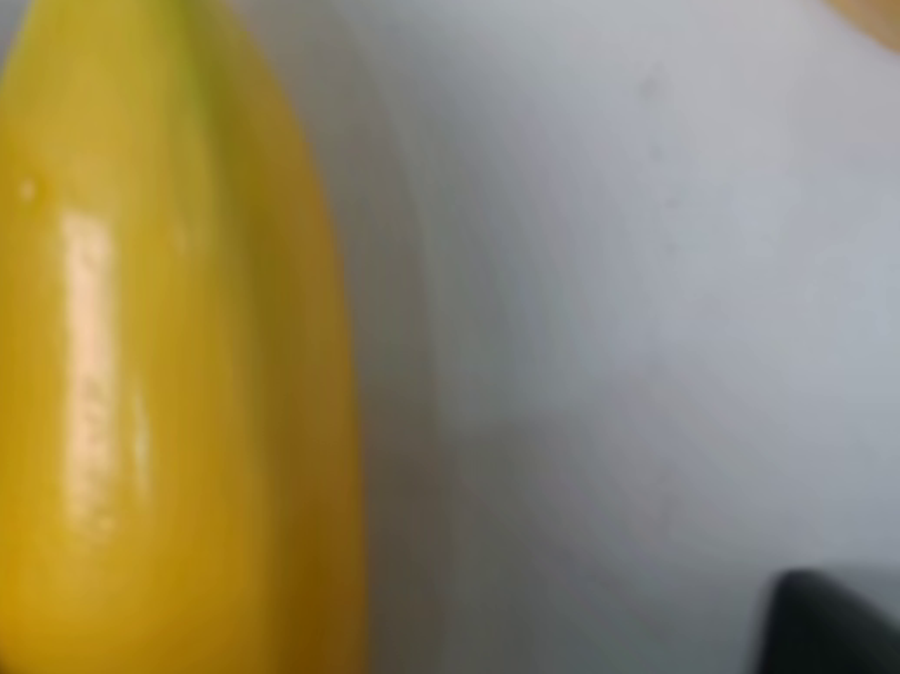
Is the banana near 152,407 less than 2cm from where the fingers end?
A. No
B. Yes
A.

